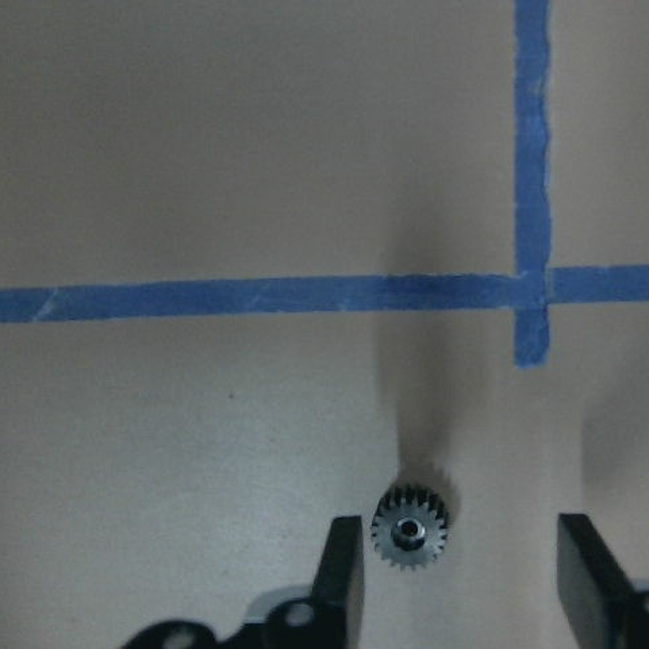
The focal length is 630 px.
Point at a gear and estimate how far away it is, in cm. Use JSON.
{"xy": [411, 519], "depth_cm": 17.9}
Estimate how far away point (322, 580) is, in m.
0.12
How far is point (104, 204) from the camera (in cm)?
17.8
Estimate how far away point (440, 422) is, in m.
0.18
